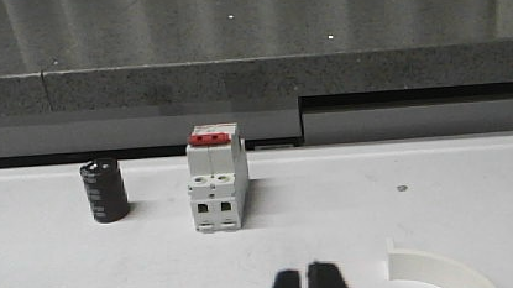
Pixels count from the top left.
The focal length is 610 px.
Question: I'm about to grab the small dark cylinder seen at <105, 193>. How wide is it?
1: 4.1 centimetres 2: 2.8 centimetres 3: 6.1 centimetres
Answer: 2

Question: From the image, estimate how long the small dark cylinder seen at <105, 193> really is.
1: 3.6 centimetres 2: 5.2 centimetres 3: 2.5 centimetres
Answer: 2

